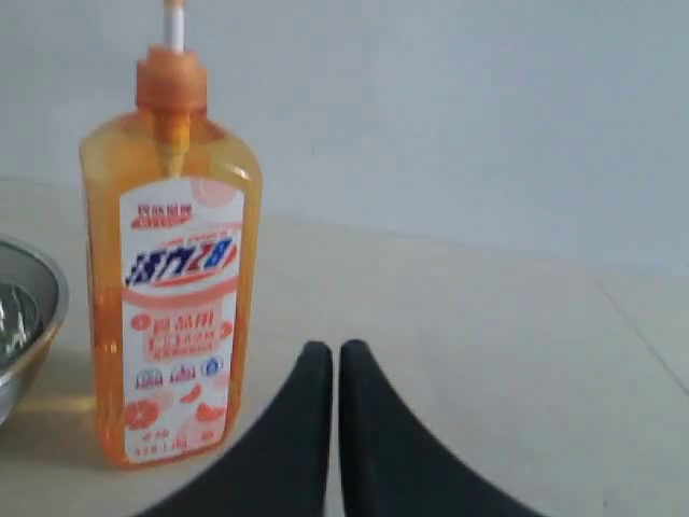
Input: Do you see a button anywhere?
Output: no
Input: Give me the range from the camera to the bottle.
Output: approximately 29.5cm
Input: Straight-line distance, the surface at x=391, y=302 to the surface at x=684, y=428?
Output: approximately 27.6cm
